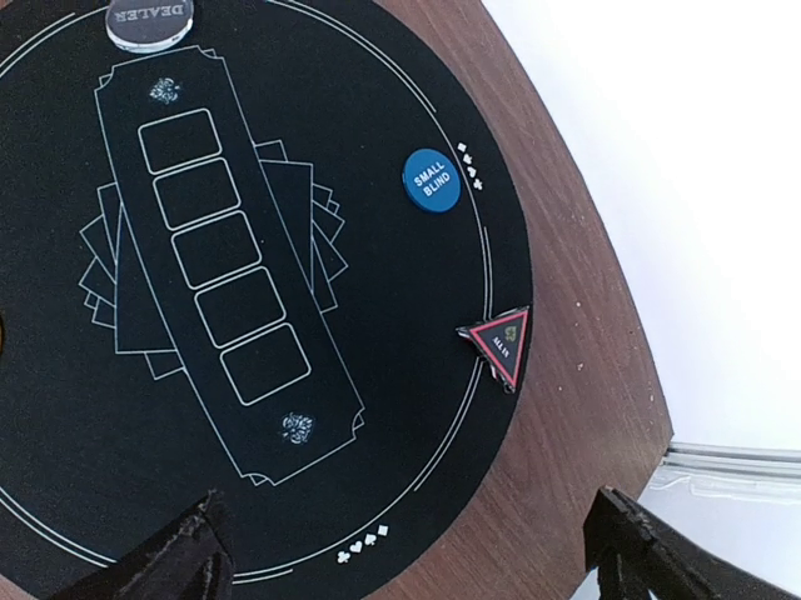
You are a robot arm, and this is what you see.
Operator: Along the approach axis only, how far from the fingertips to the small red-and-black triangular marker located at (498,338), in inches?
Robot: Along where the gripper points, the separation between its tips and the small red-and-black triangular marker located at (498,338) is 8 inches.
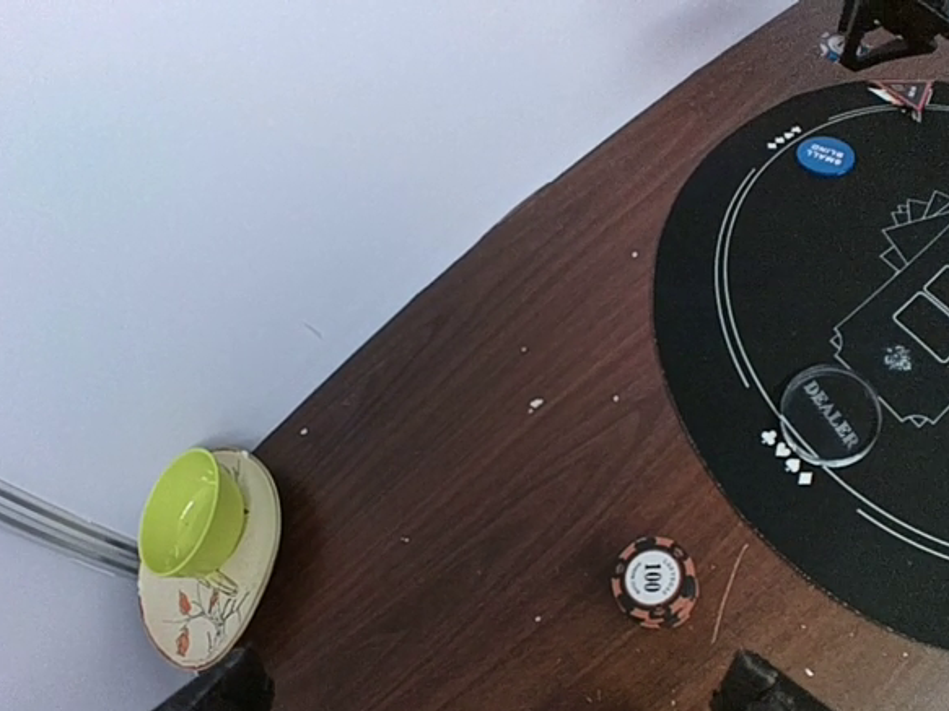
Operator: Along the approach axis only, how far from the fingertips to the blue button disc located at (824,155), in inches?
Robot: Along where the gripper points, the separation between its tips and the blue button disc located at (824,155) is 13 inches.
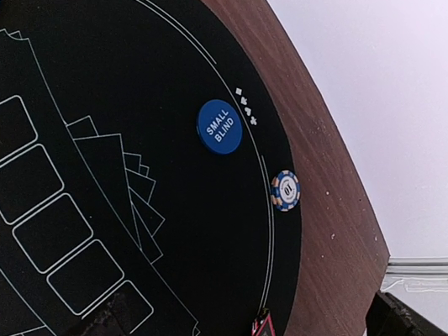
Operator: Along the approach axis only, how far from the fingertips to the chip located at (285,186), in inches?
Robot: Along where the gripper points, the separation between its tips and the chip located at (285,186) is 8 inches.
